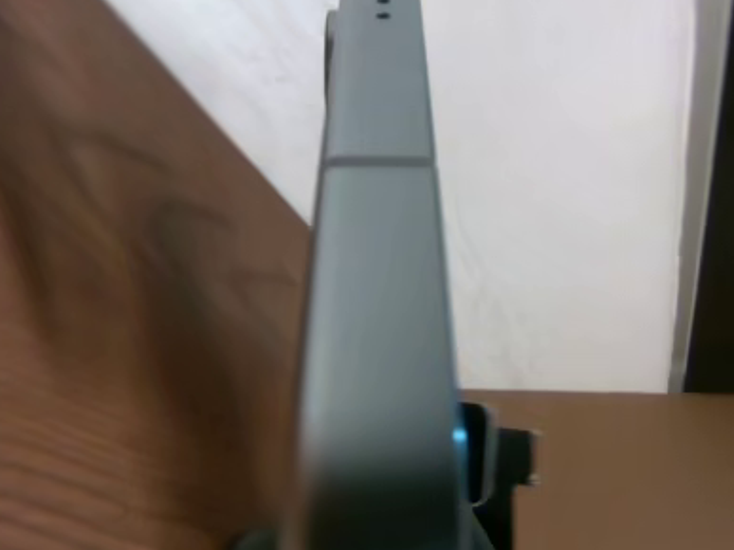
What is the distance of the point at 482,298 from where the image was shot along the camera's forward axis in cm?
77.6

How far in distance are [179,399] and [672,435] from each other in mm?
792

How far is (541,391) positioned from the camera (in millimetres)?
1065

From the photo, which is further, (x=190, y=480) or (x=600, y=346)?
(x=600, y=346)

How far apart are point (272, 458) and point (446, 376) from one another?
0.548 meters

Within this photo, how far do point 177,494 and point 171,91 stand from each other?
0.303m

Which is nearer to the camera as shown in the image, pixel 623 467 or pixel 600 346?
pixel 600 346

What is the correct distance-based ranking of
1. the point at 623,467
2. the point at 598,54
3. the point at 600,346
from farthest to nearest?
the point at 623,467 > the point at 600,346 > the point at 598,54

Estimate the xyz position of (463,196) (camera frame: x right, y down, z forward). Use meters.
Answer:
(0.091, -0.074, 0.579)

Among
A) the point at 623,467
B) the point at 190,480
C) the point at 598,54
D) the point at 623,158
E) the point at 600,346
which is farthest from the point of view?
the point at 623,467

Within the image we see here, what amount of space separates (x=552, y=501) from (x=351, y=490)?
102.5 cm

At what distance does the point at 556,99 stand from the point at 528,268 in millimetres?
272

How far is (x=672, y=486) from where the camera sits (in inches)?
36.15

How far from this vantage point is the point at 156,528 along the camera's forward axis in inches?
17.34

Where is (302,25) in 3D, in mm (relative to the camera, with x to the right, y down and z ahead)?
(-43, -167, 409)

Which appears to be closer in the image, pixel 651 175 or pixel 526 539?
pixel 651 175

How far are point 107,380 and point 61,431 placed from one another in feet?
0.143

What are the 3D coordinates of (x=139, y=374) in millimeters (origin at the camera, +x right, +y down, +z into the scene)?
(-158, 69, 430)

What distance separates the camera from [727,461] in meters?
0.899

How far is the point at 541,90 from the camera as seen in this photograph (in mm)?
445

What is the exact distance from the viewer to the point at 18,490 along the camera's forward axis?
1.129 feet

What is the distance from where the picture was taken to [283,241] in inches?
24.14

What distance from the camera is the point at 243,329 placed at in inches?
21.54
